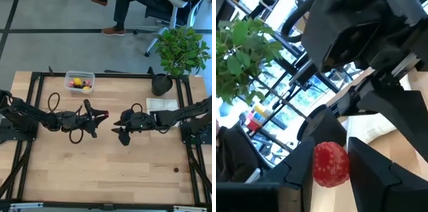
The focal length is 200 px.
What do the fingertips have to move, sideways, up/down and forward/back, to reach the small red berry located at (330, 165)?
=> left: 0.2 cm, down: 0.3 cm, back: 1.4 cm
